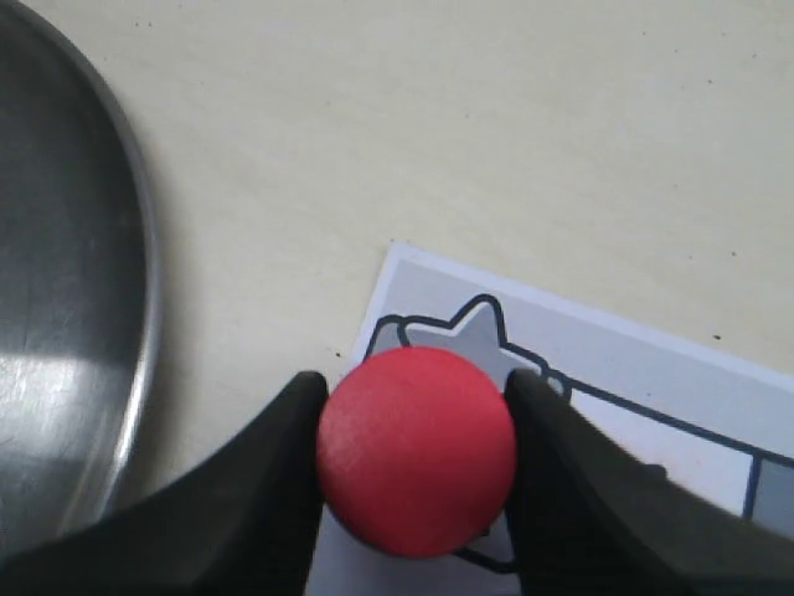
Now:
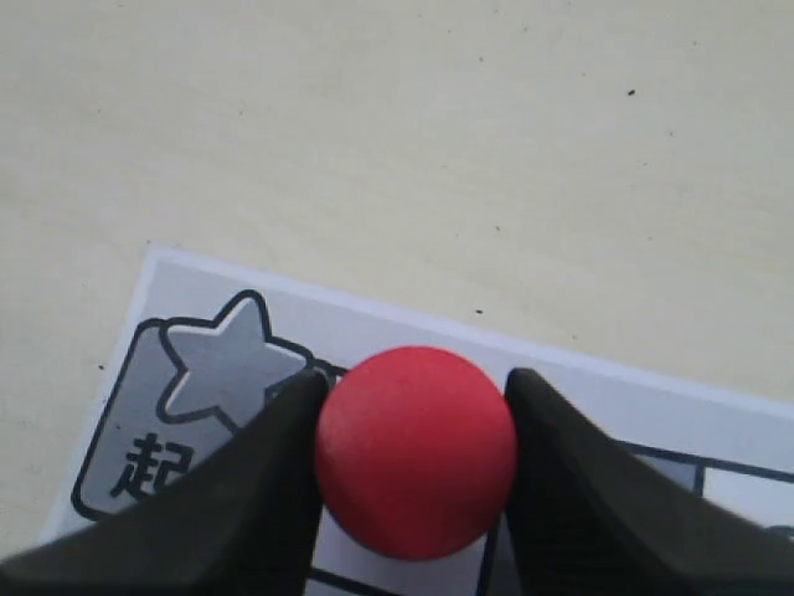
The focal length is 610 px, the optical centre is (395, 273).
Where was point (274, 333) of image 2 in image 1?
[509, 339]
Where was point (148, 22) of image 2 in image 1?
[376, 27]
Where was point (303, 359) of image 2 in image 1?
[537, 368]
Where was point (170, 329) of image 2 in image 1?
[408, 327]
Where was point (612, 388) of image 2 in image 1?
out of view
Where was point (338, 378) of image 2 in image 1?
[573, 390]
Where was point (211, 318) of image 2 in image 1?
[448, 319]
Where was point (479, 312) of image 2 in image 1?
[717, 337]
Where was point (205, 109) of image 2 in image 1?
[434, 115]
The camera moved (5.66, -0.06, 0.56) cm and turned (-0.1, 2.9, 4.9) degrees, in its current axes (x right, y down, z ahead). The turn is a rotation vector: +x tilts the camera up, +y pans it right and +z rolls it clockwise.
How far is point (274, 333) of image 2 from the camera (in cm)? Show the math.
In image 1: (509, 339)
Lens distortion: small
With the camera's turn undone = (509, 339) rotated by (0.1, -2.9, -4.9) degrees = (482, 329)
Disparity in x = 482 - 274 = 208 px
Pixels from centre = 482 - 395 = 87 px
Depth = (focal length * move right - pixels from centre * move ahead) / disparity = (610 * 5.66 - 87 * 0.56) / 208 = (3452.6 - 48.72) / 208 = 3403.88 / 208 = 16.4 cm
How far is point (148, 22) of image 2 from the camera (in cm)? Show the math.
In image 1: (376, 27)
Lens distortion: small
With the camera's turn undone = (376, 27) rotated by (0.1, -2.9, -4.9) degrees = (324, 29)
Disparity in x = 324 - 148 = 176 px
Pixels from centre = 324 - 395 = -71 px
Depth = (focal length * move right - pixels from centre * move ahead) / disparity = (610 * 5.66 - (-71) * 0.56) / 176 = (3452.6 - (-39.76)) / 176 = 3492.36 / 176 = 19.8 cm
